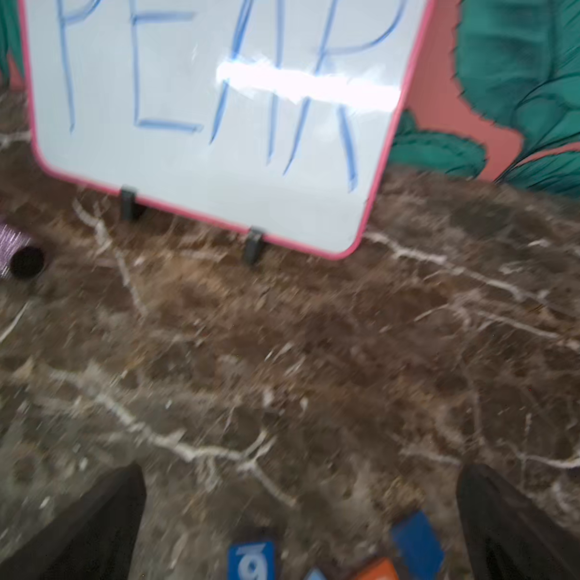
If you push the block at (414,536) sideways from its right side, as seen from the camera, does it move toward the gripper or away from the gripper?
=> toward the gripper
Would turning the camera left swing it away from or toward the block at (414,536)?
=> away from
